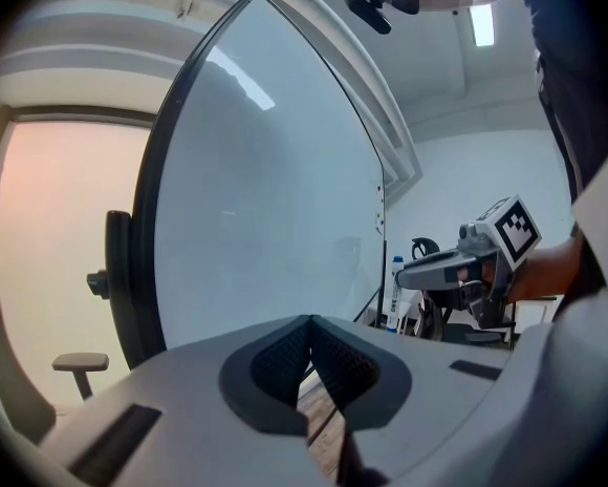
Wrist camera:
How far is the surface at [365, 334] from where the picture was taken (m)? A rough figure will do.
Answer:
The camera is 0.08 m from the surface at [365, 334].
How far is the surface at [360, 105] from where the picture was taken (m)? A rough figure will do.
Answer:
The camera is 0.81 m from the surface at [360, 105].
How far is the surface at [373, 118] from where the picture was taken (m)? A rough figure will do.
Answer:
The camera is 0.94 m from the surface at [373, 118].
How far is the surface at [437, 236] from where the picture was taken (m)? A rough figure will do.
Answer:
The camera is 1.62 m from the surface at [437, 236].
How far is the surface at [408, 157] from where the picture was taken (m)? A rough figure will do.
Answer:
The camera is 1.42 m from the surface at [408, 157].
